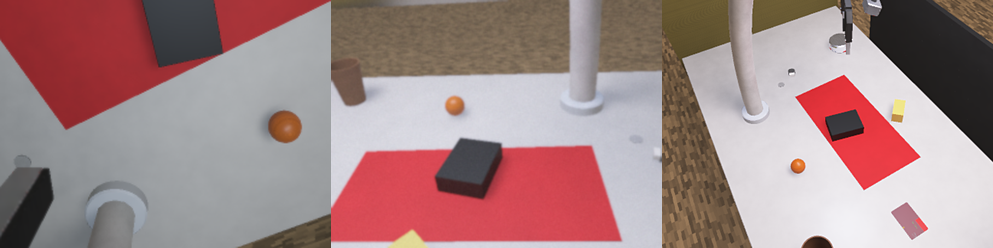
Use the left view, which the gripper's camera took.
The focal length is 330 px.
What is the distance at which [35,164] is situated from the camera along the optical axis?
1.585 feet

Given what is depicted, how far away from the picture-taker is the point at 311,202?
517 millimetres

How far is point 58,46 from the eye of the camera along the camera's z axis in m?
0.402

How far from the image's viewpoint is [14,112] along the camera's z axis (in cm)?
44.6

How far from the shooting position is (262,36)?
15.58 inches

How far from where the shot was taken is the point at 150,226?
53.7 cm

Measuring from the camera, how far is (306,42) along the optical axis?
399 mm
